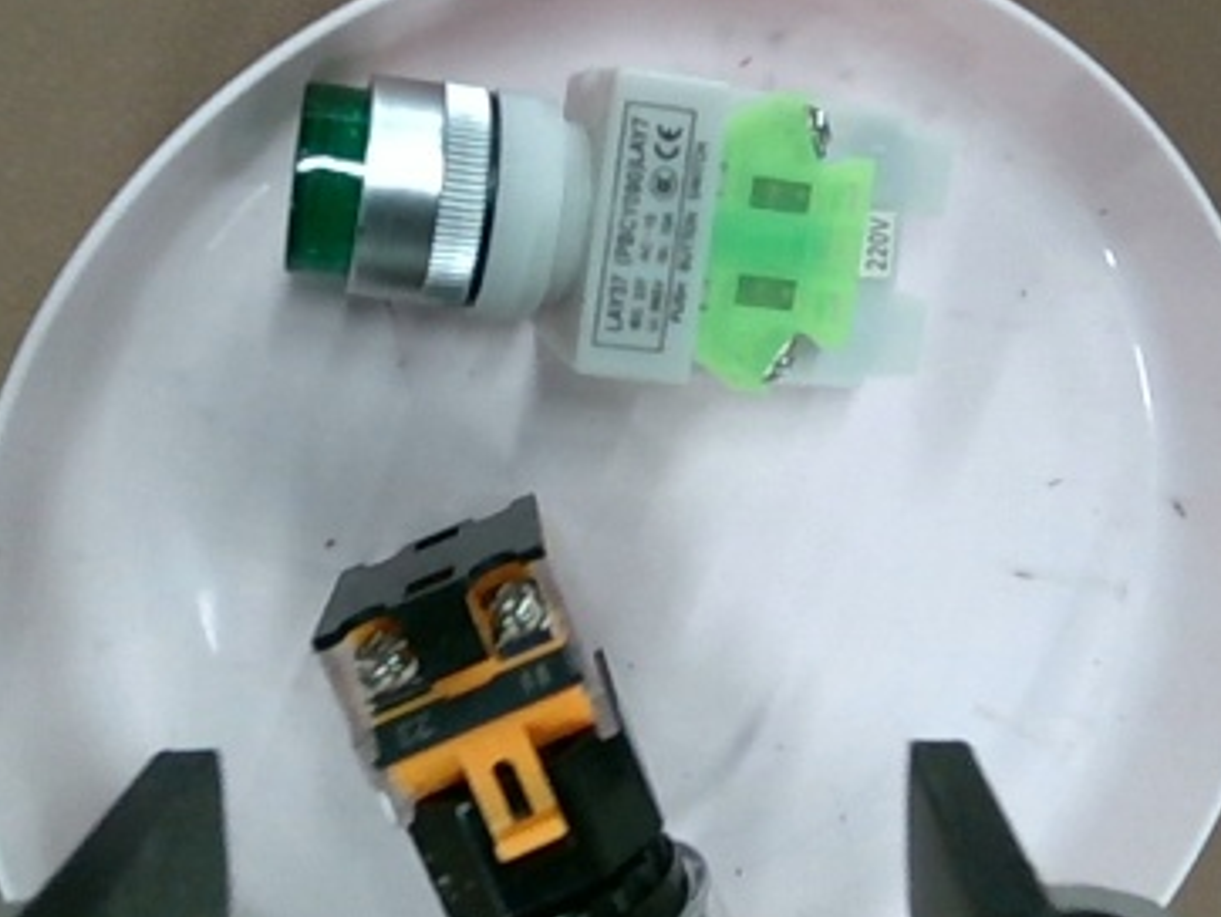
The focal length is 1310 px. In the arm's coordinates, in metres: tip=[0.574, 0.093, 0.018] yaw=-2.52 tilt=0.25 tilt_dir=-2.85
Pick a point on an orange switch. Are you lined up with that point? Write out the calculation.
Orange switch: pixel (527, 783)
Where the gripper would land: (572, 788)
Offset right in the picture: about -0.007 m
Offset up in the picture: about 0.009 m
Picture right, in the arm's axes = (cos(yaw), sin(yaw)) = (cos(-2.52), sin(-2.52)) = (-0.813, -0.582)
Picture up, in the arm's axes = (-sin(yaw), cos(yaw)) = (0.582, -0.813)
Move = offset right * picture right + offset up * picture up = -0.007 * (-0.813, -0.582) + 0.009 * (0.582, -0.813) = (0.011, -0.003) m
Goal = tip + move = (0.574, 0.093) + (0.011, -0.003) = (0.585, 0.090) m
Distance to move = sqrt(0.011^2 + (-0.003)^2) = 0.011 m
Lined up (within 0.02 m)? 0.011 < 0.02, so yes
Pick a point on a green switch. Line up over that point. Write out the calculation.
Green switch: pixel (595, 234)
Where the gripper would land: (572, 788)
Offset right in the picture: about 0.005 m
Offset up in the picture: about 0.070 m
Picture right, in the arm's axes = (cos(yaw), sin(yaw)) = (cos(-2.52), sin(-2.52)) = (-0.813, -0.582)
Picture up, in the arm's axes = (-sin(yaw), cos(yaw)) = (0.582, -0.813)
Move = offset right * picture right + offset up * picture up = 0.005 * (-0.813, -0.582) + 0.070 * (0.582, -0.813) = (0.037, -0.060) m
Goal = tip + move = (0.574, 0.093) + (0.037, -0.060) = (0.611, 0.033) m
Distance to move = sqrt(0.037^2 + (-0.060)^2) = 0.070 m
Lined up already (within 0.02 m)? 0.070 >= 0.02, so no
